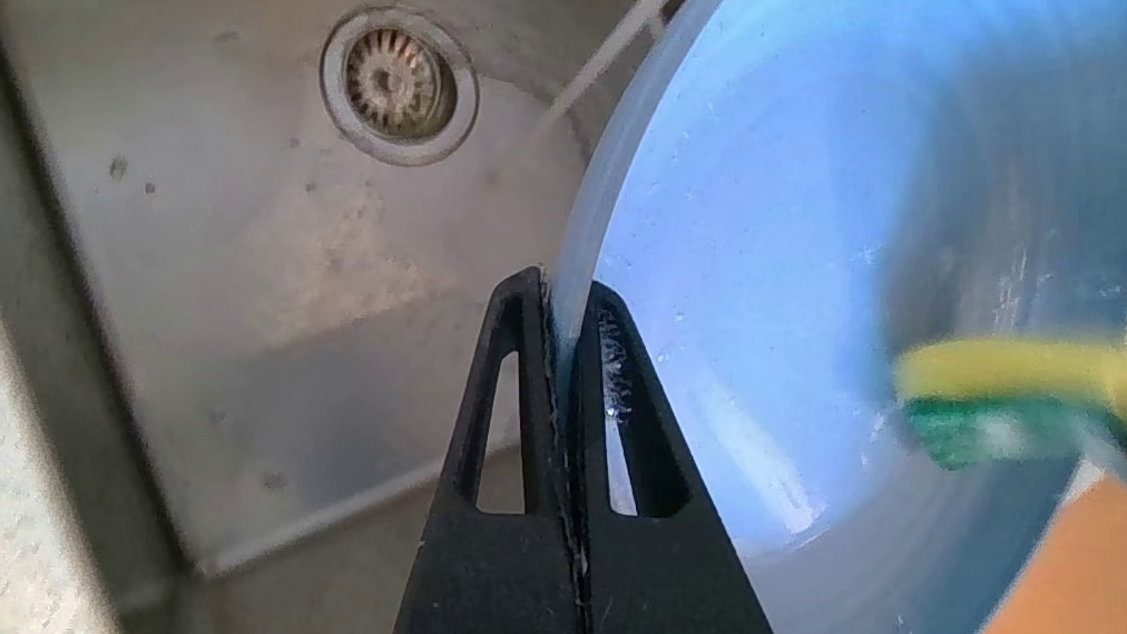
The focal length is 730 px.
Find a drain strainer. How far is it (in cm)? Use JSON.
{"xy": [399, 77], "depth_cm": 52.4}
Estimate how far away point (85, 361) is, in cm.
40.8
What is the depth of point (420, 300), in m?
0.512
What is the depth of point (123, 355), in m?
0.432
